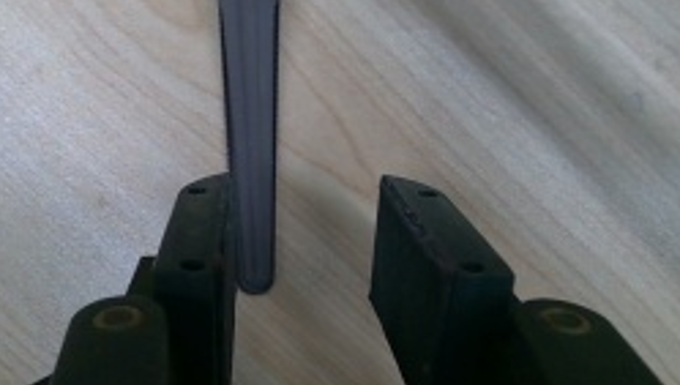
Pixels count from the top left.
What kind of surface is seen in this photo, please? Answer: A light wood-grain surface
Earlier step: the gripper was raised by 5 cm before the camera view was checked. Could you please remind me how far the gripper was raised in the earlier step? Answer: 5 cm
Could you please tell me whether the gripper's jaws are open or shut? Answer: The gripper's jaws are open.
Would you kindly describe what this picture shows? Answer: Two black gripper fingers are seen above a pale wood-grain surface, with a long, slim dark grey object with a rounded end beside the left finger.
The point at [252, 83] is how far from the camera in cm? Answer: The point at [252, 83] sits about 11.3 centimetres away.
